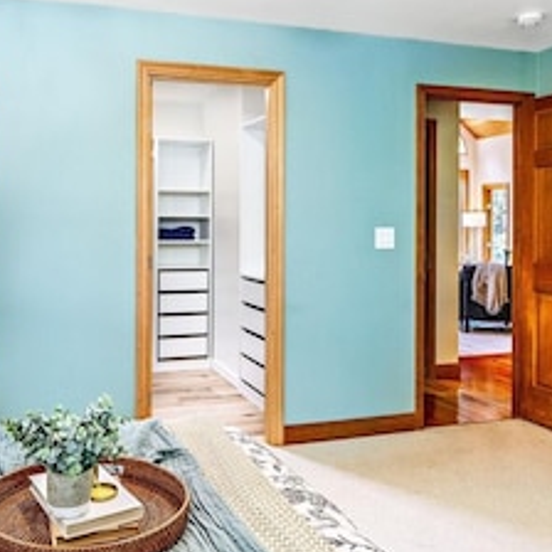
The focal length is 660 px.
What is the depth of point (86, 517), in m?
1.354
